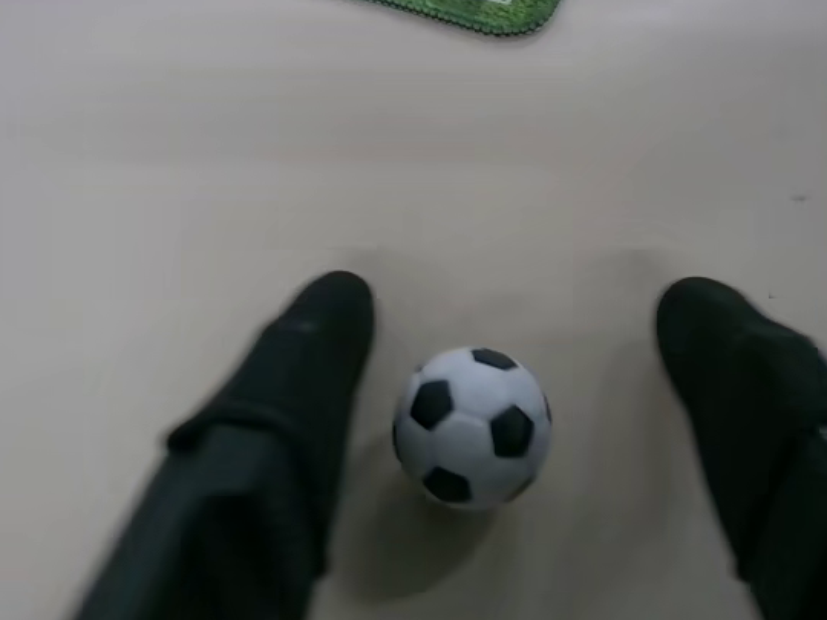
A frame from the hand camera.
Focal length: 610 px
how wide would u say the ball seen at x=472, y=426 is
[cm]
Looks like 2.3 cm.

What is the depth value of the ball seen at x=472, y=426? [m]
I'd say 0.082 m.

